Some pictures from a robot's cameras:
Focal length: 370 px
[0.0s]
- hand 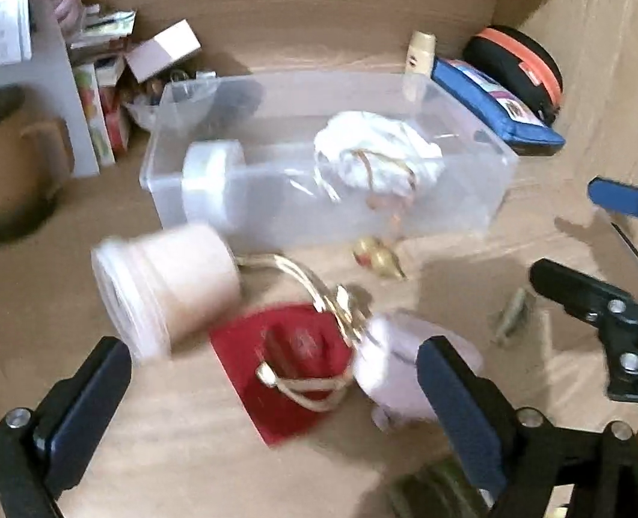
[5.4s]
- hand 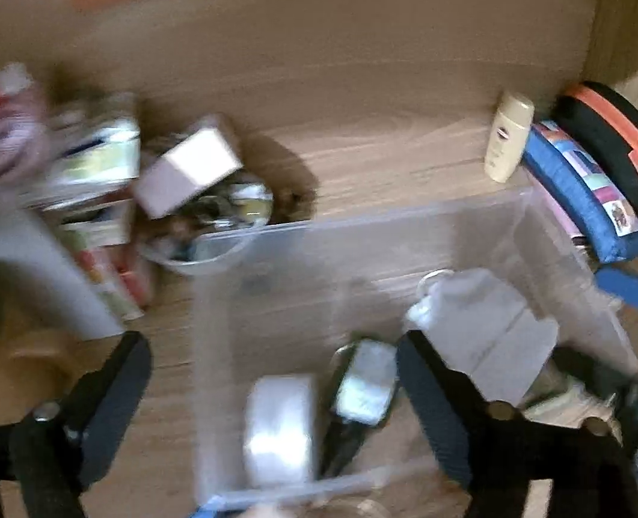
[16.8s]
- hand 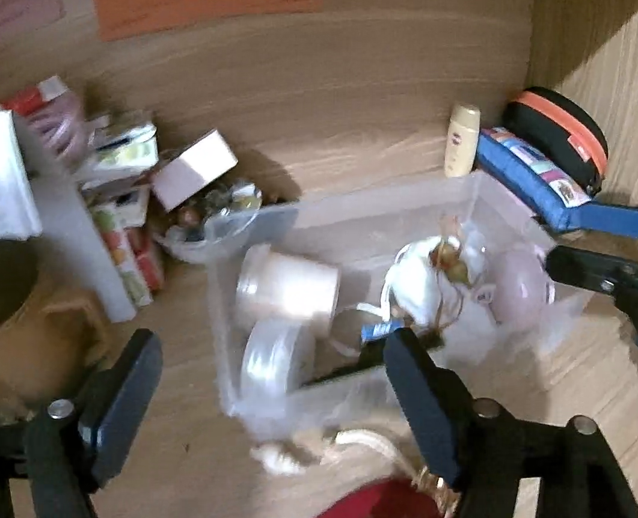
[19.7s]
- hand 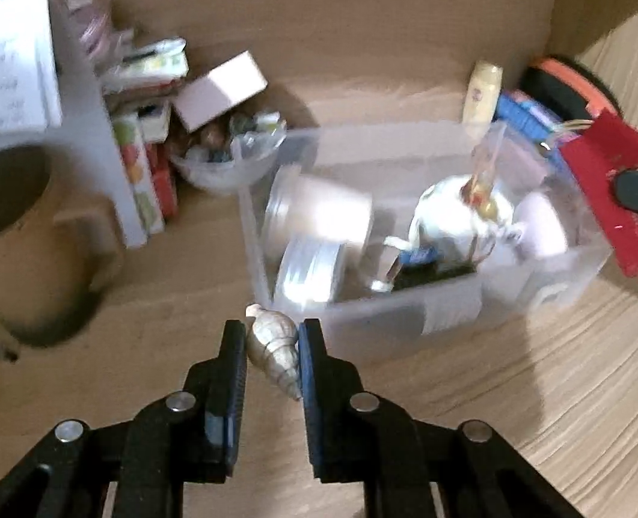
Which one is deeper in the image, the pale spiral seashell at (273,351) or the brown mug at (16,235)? brown mug
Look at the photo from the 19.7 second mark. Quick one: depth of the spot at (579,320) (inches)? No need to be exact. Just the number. 10
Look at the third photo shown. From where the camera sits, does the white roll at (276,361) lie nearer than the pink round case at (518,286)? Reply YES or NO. YES
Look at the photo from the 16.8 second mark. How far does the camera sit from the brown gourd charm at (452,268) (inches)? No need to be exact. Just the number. 10
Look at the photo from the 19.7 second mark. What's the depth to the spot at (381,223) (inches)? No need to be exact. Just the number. 12
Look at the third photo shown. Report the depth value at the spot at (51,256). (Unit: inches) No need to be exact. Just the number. 8
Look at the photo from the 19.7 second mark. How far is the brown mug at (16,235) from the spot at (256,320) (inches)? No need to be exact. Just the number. 5
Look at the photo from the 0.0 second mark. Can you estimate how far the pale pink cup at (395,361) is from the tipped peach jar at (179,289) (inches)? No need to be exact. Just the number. 4
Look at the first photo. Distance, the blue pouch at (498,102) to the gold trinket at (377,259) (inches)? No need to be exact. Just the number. 10
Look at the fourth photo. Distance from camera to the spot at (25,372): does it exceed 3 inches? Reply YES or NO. YES
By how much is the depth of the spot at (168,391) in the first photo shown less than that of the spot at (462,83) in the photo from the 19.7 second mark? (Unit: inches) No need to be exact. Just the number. 9
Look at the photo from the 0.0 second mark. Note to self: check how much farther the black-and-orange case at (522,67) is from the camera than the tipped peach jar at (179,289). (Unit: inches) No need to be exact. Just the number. 7
